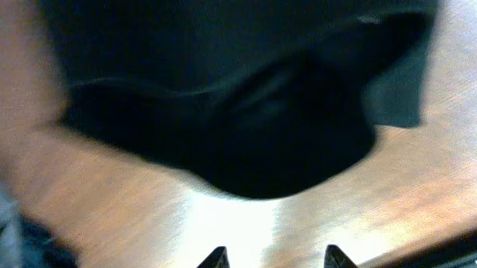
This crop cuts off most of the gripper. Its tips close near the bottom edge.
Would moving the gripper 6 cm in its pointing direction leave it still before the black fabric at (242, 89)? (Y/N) Y
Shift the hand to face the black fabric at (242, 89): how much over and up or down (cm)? 2.7 to the left and 2.7 up
